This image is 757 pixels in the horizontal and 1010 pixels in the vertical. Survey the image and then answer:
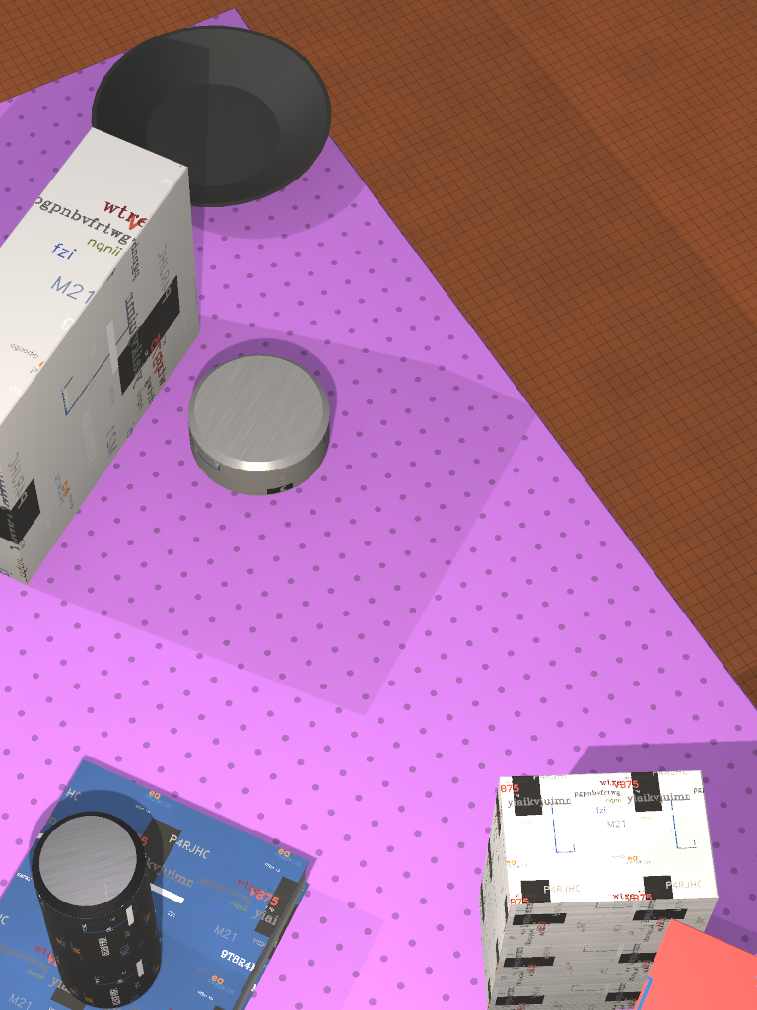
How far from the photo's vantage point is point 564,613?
1291mm

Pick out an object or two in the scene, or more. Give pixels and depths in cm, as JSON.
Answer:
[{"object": "plate", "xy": [219, 109], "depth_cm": 148.3}, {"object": "box", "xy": [589, 885], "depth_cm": 103.5}]

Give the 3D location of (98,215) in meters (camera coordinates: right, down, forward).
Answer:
(-0.157, -0.162, 1.233)

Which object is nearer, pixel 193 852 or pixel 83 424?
pixel 193 852

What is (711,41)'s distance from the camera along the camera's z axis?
2.41 m

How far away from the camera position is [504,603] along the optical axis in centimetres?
129.4

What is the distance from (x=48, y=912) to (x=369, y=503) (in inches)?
15.13

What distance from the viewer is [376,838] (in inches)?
47.78

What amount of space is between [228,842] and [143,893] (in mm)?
142

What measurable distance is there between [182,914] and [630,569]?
0.34m

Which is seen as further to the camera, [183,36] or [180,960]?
[183,36]

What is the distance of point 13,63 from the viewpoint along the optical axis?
236.6 cm

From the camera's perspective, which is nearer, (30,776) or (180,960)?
(180,960)

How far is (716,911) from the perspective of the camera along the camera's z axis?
47.11 inches

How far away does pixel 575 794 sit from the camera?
1.06 metres

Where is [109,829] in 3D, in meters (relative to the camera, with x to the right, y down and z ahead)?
(-0.126, 0.152, 1.033)

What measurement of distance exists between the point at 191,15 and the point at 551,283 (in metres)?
0.52

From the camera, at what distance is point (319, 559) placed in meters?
1.31
